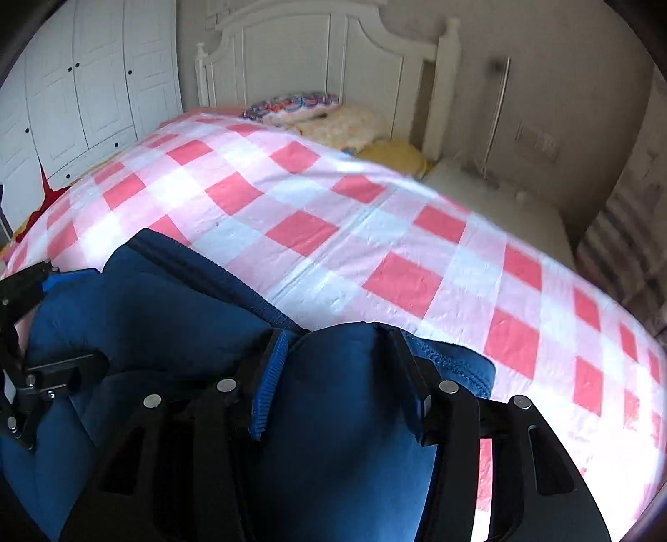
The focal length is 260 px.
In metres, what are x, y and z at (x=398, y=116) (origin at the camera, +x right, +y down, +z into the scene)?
(0.241, -0.600, 0.817)

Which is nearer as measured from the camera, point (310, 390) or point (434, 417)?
point (434, 417)

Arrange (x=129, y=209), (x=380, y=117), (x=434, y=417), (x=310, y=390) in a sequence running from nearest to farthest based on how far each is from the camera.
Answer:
(x=434, y=417) → (x=310, y=390) → (x=129, y=209) → (x=380, y=117)

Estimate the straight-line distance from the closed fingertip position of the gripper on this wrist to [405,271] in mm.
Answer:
117

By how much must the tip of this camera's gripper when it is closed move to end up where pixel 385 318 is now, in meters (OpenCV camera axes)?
(0.037, -0.004, 0.059)

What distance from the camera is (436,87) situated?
0.66 m

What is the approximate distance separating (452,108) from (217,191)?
34.15 inches

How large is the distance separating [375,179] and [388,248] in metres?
0.14

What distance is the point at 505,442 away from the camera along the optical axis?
0.05 m

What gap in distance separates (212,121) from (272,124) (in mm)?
366

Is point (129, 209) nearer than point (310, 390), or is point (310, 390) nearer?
point (310, 390)

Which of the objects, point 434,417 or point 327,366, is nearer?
point 434,417

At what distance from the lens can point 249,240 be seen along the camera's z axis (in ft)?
0.78

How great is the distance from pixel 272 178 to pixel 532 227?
0.70 m

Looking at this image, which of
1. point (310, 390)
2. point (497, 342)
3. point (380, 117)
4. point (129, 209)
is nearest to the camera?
point (310, 390)

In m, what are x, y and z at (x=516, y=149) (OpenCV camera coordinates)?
(0.650, -0.448, 0.666)

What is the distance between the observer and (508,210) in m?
0.61

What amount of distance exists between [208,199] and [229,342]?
0.740 ft

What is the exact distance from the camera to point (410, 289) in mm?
207

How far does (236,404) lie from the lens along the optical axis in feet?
0.22

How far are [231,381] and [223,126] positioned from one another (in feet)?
1.36

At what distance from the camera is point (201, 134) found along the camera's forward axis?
1.046 feet

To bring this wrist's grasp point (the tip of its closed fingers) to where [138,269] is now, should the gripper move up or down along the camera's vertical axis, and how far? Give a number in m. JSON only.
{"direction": "up", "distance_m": 0.040}

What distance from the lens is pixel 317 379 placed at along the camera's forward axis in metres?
0.10

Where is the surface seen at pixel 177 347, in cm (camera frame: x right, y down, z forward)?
(-7.2, 3.3, 9.8)

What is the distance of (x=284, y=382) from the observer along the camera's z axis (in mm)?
97

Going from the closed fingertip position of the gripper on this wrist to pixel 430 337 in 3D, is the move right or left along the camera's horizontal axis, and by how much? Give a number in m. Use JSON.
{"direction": "right", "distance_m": 0.069}
